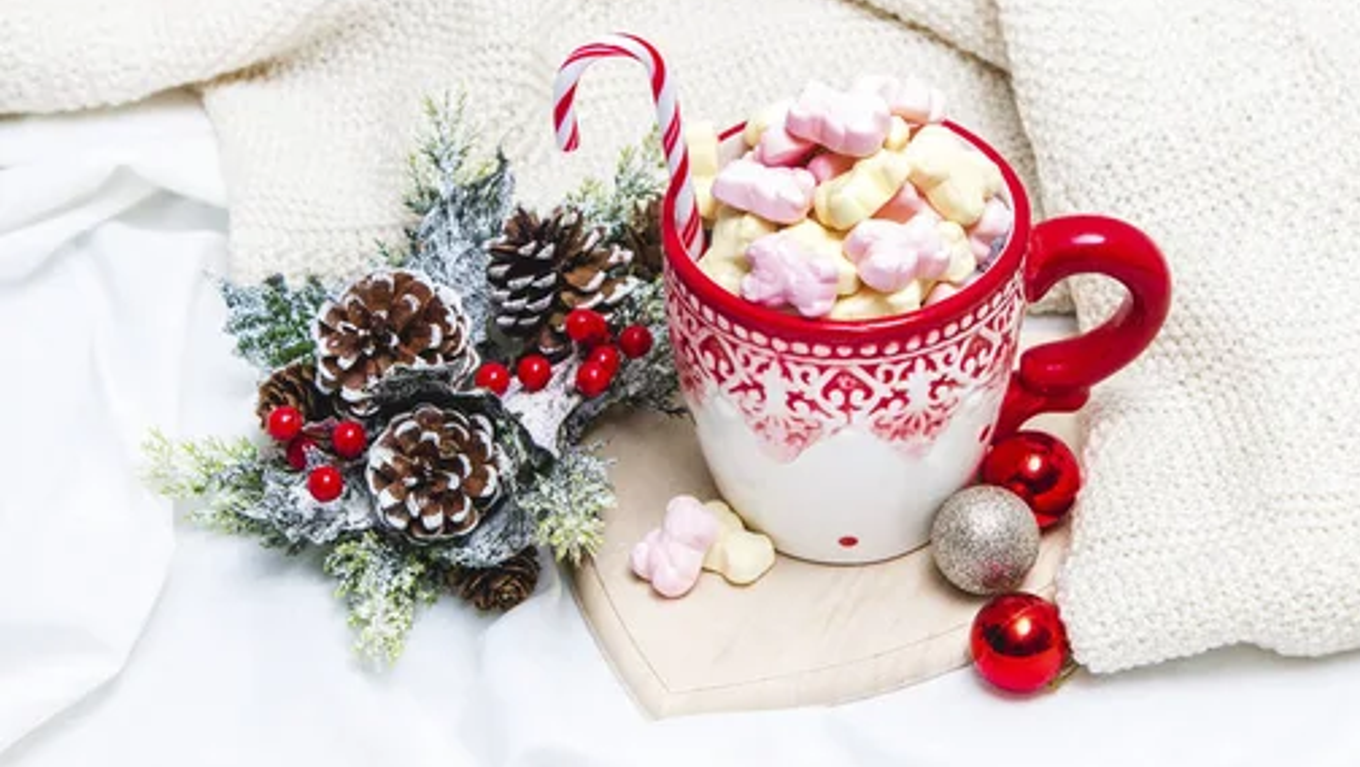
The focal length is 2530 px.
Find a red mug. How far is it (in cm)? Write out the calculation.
Position in the image: (891, 382)
Edge pixels: (702, 452), (1167, 279)
Apparent size = sqrt((1167 - 702)**2 + (452 - 279)**2) = 496 px
Actual size ~ 13.1 cm
Distance = focal length * actual size / apparent size = 2530 * 13.1 / 496 = 66.8 cm
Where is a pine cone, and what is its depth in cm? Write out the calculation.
Position in the image: (387, 333)
Edge pixels: (317, 365), (460, 303)
Apparent size = sqrt((460 - 317)**2 + (365 - 303)**2) = 156 px
Actual size ~ 4.2 cm
Distance = focal length * actual size / apparent size = 2530 * 4.2 / 156 = 68.1 cm
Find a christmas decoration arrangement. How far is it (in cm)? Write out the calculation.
Position in the image: (446, 392)
Edge pixels: (279, 549), (662, 171)
Apparent size = sqrt((662 - 279)**2 + (549 - 171)**2) = 538 px
Actual size ~ 14.8 cm
Distance = focal length * actual size / apparent size = 2530 * 14.8 / 538 = 69.6 cm
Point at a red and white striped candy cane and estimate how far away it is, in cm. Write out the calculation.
Position in the image: (659, 103)
Edge pixels: (584, 47), (700, 255)
Apparent size = sqrt((700 - 584)**2 + (255 - 47)**2) = 238 px
Actual size ~ 6.2 cm
Distance = focal length * actual size / apparent size = 2530 * 6.2 / 238 = 65.9 cm
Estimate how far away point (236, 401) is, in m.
0.766
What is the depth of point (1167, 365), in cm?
73.4
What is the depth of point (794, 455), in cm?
67.4
